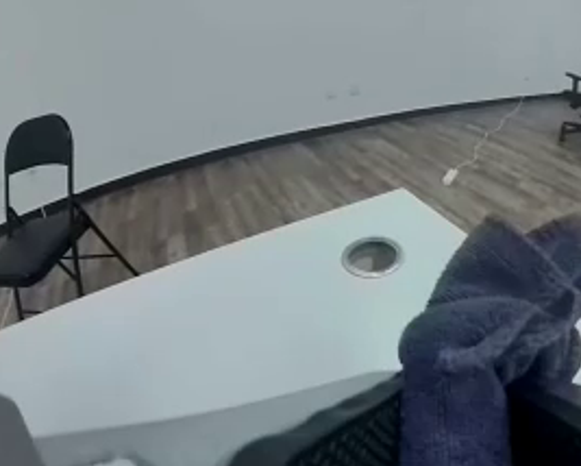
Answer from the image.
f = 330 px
**Range to the surface at (427, 86)? [cm] Tell me briefly.**
Estimated at 270 centimetres.

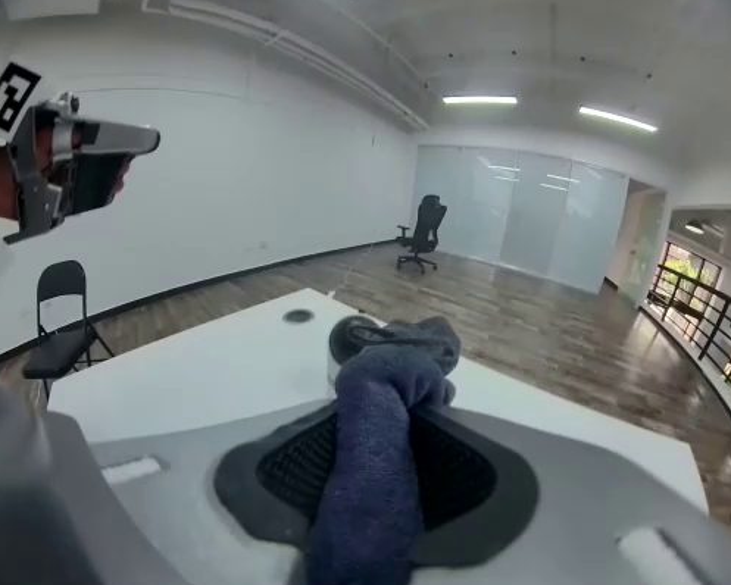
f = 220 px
**Range to the surface at (243, 240)? [cm] Tell me briefly.**
Estimated at 244 centimetres.

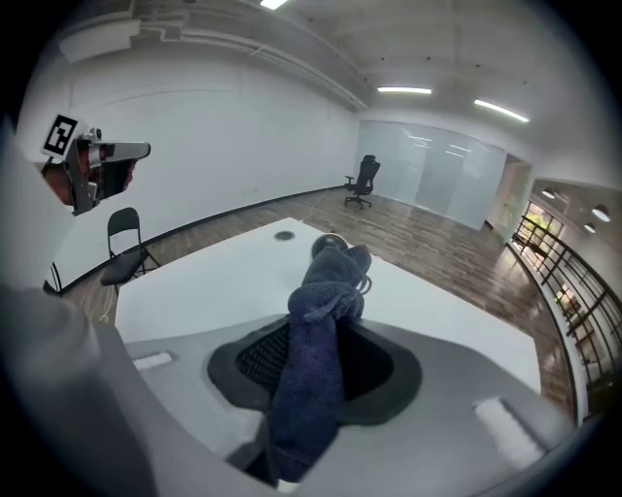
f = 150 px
**Range to the surface at (410, 199)? [cm] Tell me briefly.**
Estimated at 356 centimetres.

